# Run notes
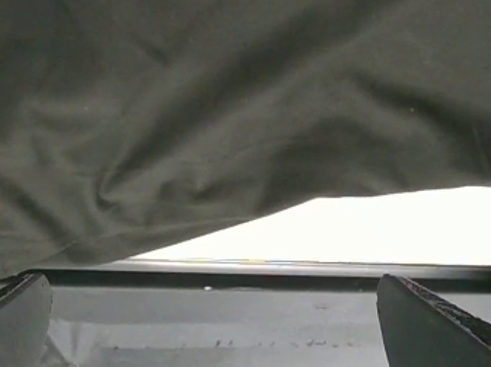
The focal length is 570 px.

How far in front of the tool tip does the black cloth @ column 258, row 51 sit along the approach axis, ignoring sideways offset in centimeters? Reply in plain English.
About 8.5 cm, forward only.

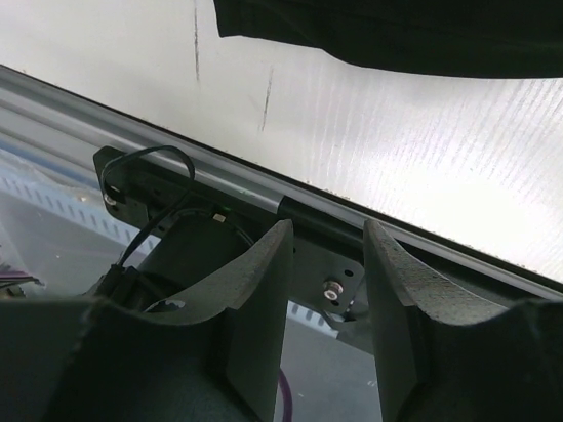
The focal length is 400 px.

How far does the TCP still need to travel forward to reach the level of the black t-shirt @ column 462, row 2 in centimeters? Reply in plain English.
Still 6.0 cm.

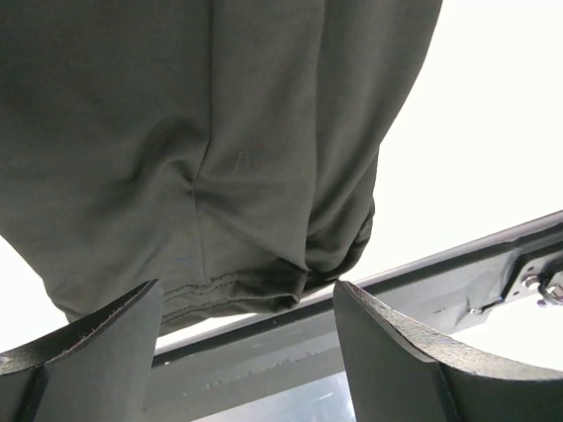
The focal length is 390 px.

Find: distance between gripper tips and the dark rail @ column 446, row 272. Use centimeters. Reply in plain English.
About 23.6 cm from the dark rail @ column 446, row 272.

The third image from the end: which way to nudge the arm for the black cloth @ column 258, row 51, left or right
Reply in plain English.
The answer is right.

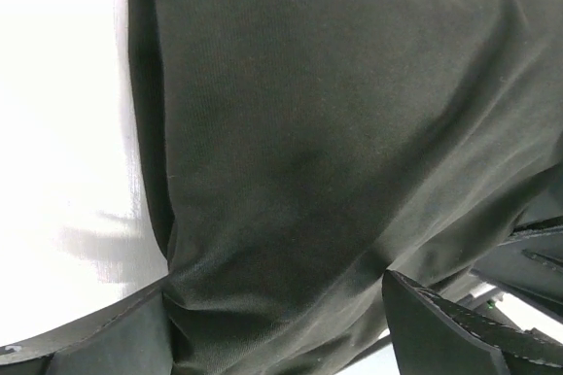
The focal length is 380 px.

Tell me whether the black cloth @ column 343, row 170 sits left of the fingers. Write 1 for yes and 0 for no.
0

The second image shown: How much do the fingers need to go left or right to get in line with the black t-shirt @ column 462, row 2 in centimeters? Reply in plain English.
Roughly 5.2 cm right for the black t-shirt @ column 462, row 2.

